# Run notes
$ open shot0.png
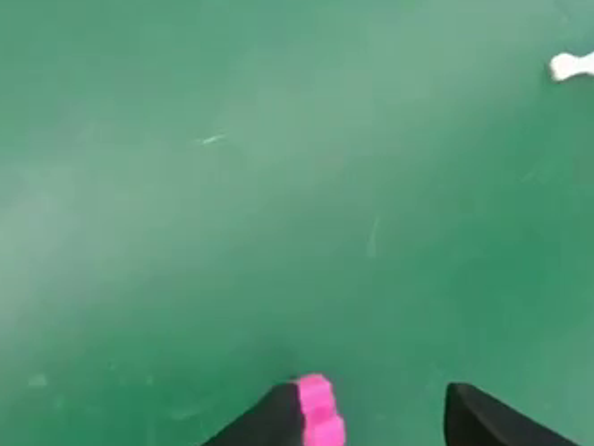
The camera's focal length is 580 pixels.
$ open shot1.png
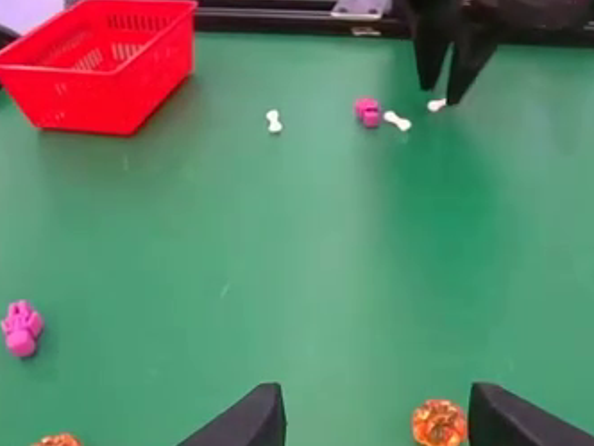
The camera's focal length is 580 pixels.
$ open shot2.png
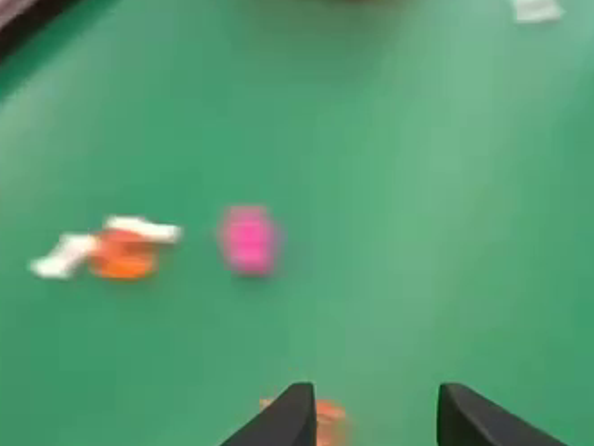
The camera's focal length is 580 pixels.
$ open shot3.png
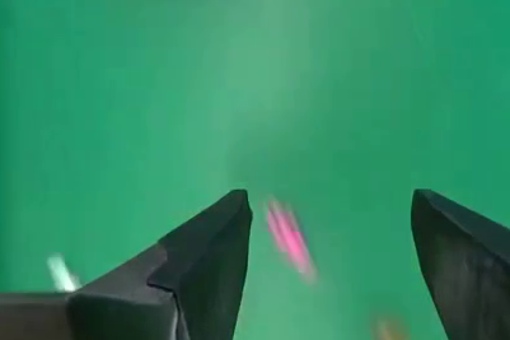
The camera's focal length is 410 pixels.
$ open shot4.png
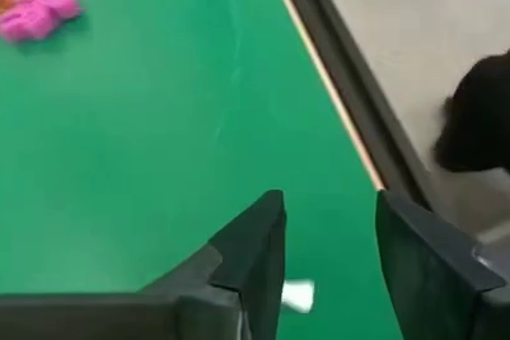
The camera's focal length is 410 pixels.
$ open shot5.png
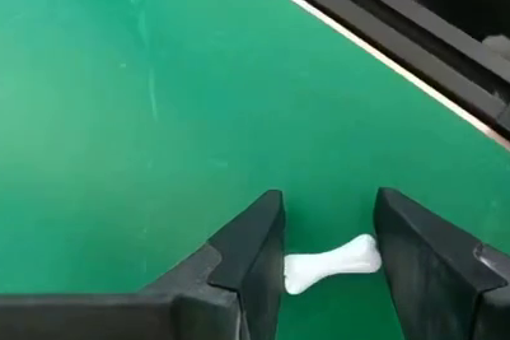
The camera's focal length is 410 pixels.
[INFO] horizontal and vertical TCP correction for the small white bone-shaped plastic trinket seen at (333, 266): Right by 0.00m; down by 0.01m.
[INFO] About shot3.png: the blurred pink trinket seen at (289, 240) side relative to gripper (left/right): Left.
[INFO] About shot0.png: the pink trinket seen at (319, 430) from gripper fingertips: 0.07m.
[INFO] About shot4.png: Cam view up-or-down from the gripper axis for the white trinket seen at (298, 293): Down.
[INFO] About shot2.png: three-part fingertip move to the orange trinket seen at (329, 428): Left by 0.01m; down by 0.06m; forward by 0.09m.
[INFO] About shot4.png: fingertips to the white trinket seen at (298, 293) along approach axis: 0.03m.
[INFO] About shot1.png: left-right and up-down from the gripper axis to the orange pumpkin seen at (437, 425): Right by 0.04m; down by 0.08m.
